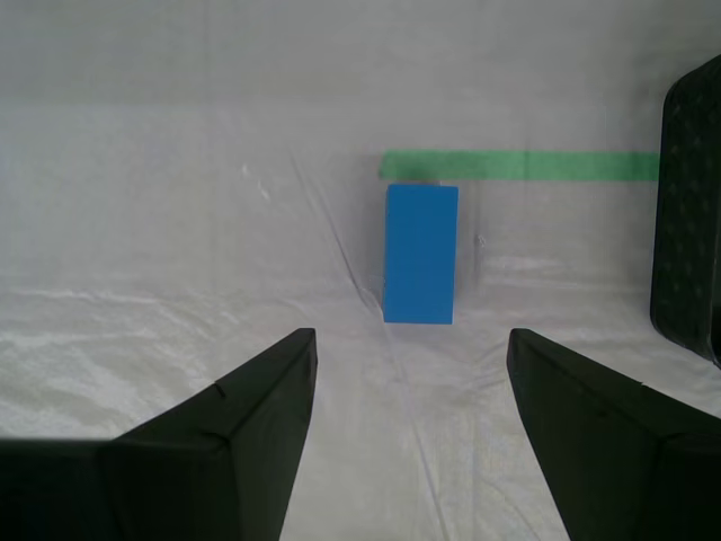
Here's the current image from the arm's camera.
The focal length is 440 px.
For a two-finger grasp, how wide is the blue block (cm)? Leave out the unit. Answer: 3.9
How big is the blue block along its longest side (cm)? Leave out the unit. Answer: 7.9
